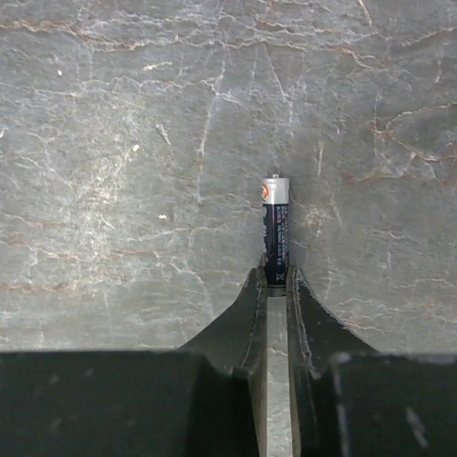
Give the depth of the dark battery @ (275, 219) relative to the camera. Report lengths in centimetres. -> 15.0
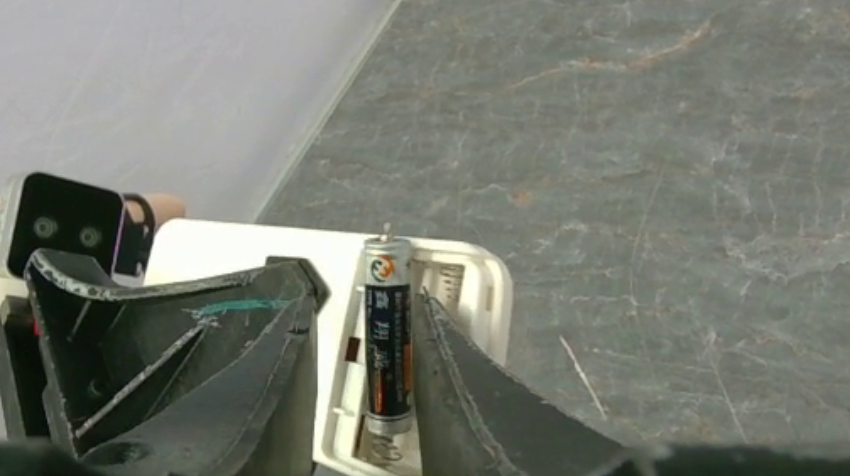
Give the depth of the remote control @ (474, 286) relative to the camera. Report lengths in centimetres. -> 15.0
